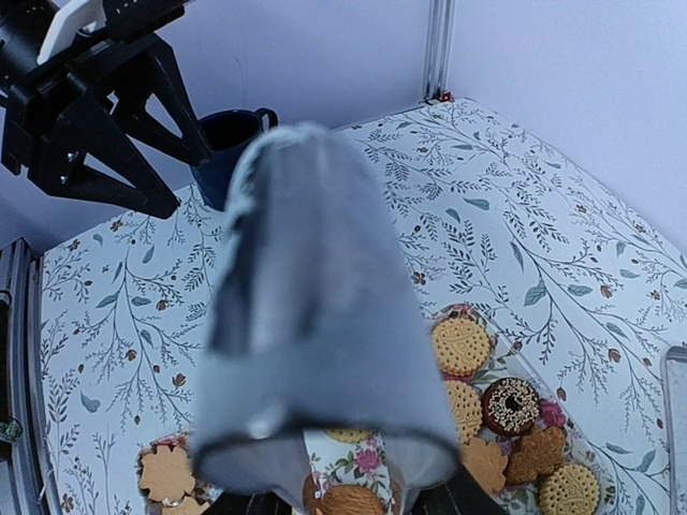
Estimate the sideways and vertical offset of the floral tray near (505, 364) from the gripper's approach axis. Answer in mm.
right: 126 millimetres / down: 102 millimetres
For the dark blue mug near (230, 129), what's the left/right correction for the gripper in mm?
left: 130 millimetres
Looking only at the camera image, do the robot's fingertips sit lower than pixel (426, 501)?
no
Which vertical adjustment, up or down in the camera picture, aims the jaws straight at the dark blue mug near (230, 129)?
up
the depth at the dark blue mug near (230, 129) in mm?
around 384 millimetres
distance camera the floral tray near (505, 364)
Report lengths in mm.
around 261 millimetres
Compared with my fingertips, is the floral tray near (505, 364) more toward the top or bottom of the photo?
top
